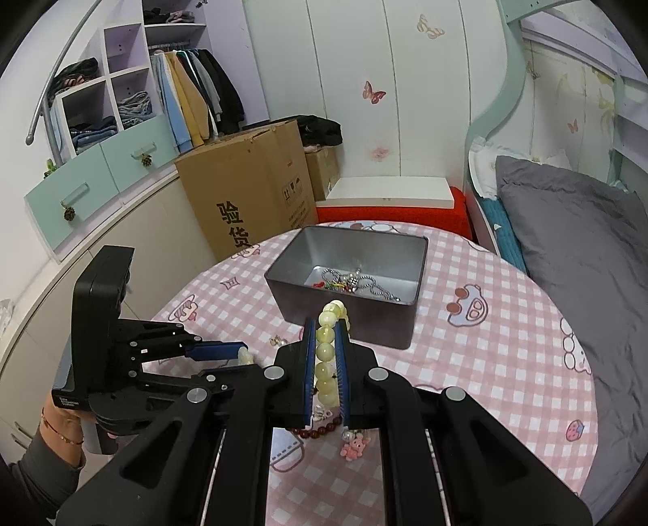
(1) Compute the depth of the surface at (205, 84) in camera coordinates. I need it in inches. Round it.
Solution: About 37 inches
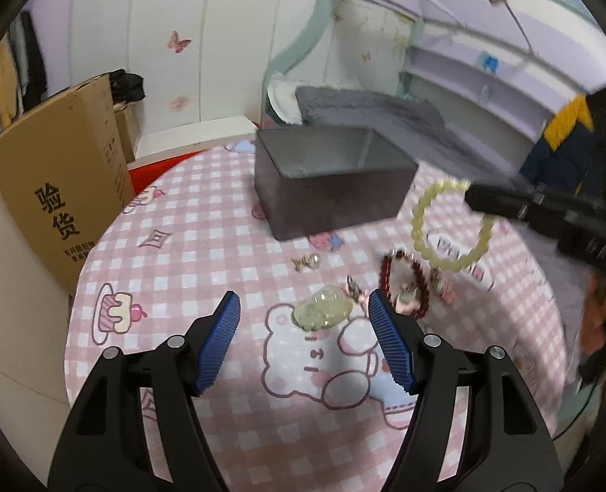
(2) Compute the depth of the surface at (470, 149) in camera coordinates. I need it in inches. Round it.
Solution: About 42 inches
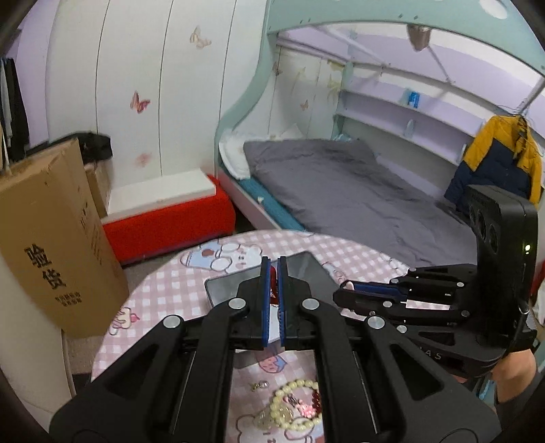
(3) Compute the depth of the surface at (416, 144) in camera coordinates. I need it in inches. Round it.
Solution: About 48 inches
